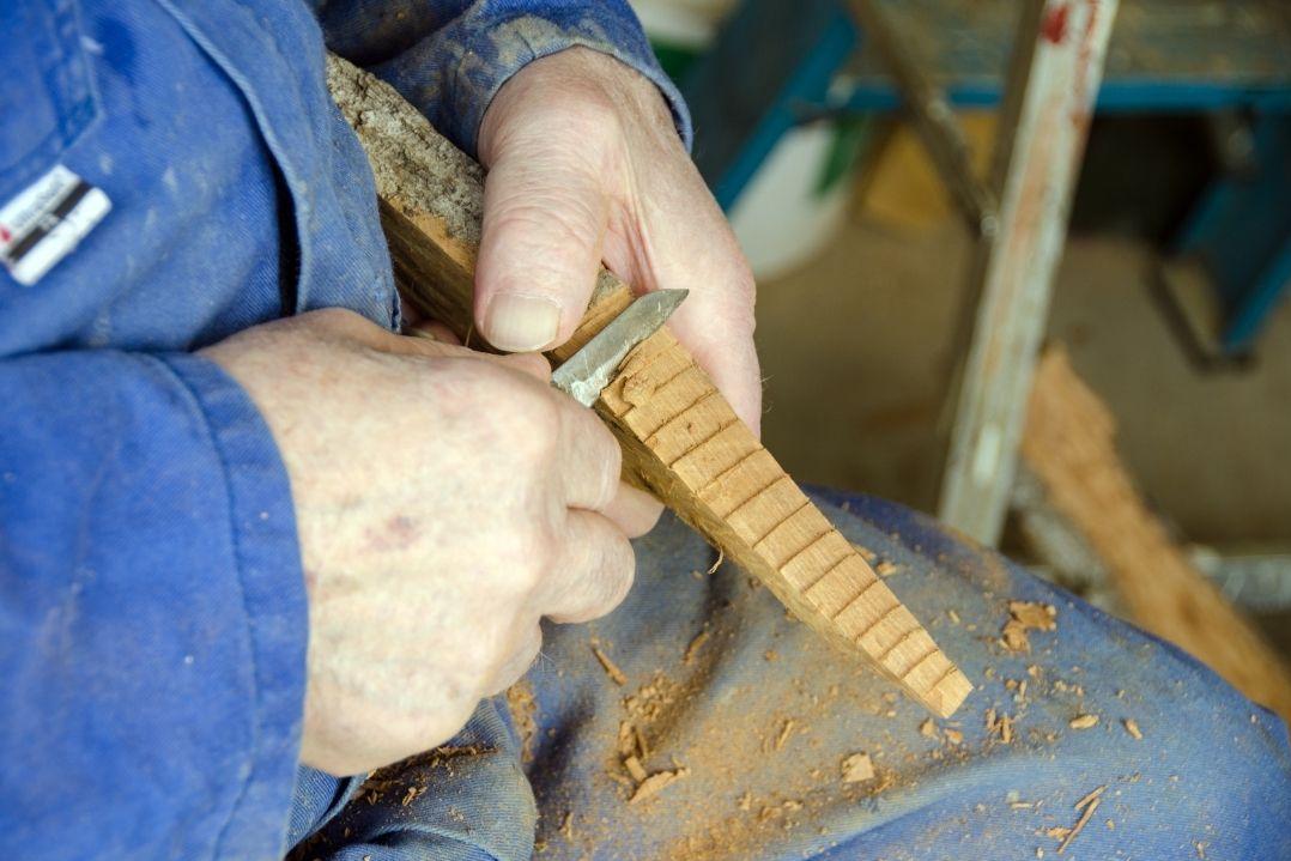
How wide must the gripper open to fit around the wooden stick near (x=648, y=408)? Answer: 2.9 cm
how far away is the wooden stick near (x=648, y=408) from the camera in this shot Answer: 50.1 cm
